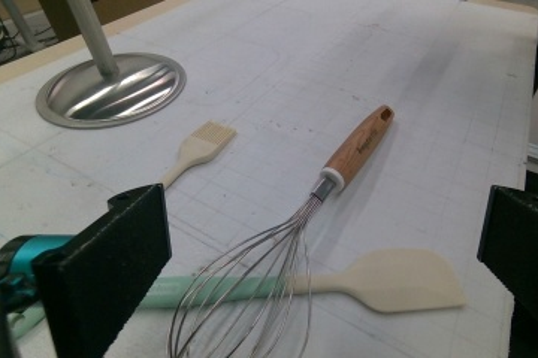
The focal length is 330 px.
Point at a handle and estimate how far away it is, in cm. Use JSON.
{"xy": [345, 163], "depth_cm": 23.6}
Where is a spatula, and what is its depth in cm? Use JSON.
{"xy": [208, 139], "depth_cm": 28.2}
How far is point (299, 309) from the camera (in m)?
0.19
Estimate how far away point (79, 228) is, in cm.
22.2
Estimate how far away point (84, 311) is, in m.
0.06
